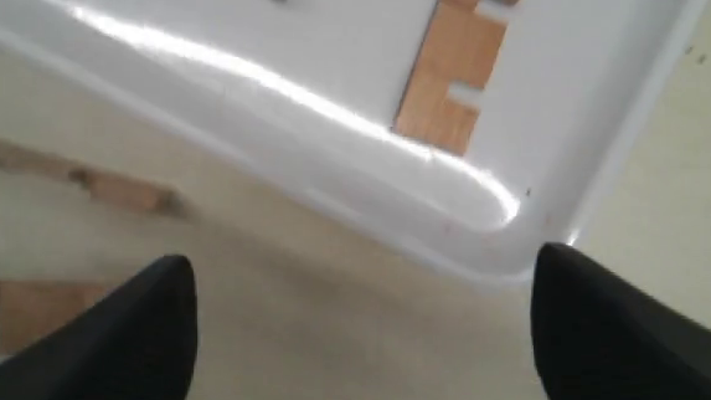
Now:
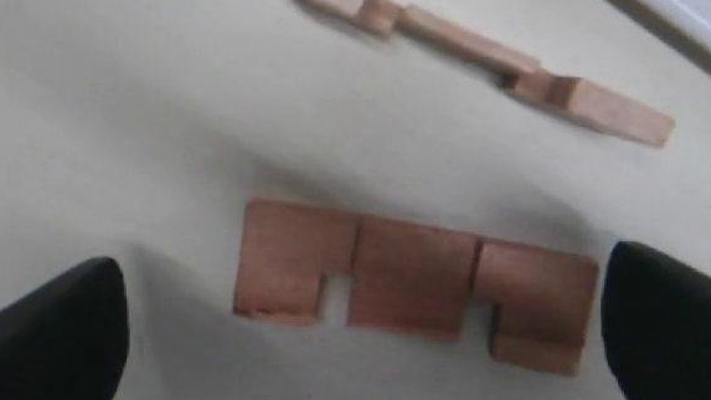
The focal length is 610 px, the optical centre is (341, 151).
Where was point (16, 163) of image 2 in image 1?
out of view
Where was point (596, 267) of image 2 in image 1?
on the gripper
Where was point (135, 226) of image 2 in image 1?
out of view
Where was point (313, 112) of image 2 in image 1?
out of view
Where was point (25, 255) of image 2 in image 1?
out of view
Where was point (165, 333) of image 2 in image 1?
on the gripper
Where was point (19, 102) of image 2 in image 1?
out of view
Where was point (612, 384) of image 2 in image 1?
on the gripper
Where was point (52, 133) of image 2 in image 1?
out of view
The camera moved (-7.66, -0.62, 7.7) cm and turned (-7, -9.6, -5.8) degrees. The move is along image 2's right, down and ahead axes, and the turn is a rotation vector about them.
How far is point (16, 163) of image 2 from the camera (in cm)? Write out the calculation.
Same point in image 1: out of view, so can't triangulate
Depth ≈ 13.3 cm
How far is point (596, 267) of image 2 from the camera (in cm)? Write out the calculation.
Same point in image 1: it moves with the camera, so can't triangulate
Depth ≈ 10.4 cm
